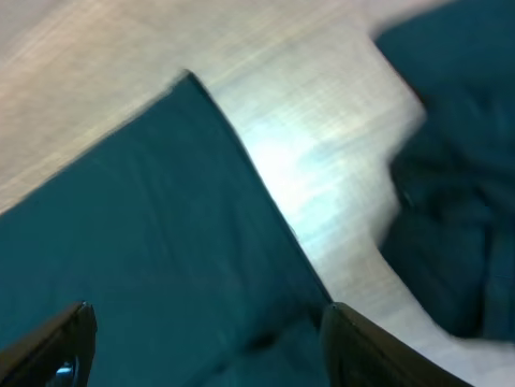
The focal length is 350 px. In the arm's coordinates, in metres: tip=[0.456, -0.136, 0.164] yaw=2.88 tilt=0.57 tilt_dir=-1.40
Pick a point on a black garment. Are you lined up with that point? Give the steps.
Black garment: pixel (469, 243)
Spot straight below the gripper: (267, 258)
Error right in the image ≈ 0.126 m
Error up in the image ≈ 0.014 m
Image right, in the arm's axes = (cos(yaw), sin(yaw)) = (cos(2.88), sin(2.88)) = (-0.966, 0.259)
Image up, in the arm's axes = (-sin(yaw), cos(yaw)) = (-0.259, -0.966)
Move = error right × image right + error up × image up = 0.126 × (-0.966, 0.259) + 0.014 × (-0.259, -0.966) = (-0.125, 0.019) m
Goal = tip + move = (0.456, -0.136) + (-0.125, 0.019) = (0.331, -0.117) m
Length of the move = √((-0.125)² + 0.019²) = 0.126 m
Lined up (within 0.02 m)? 0.126 ≥ 0.02, so no
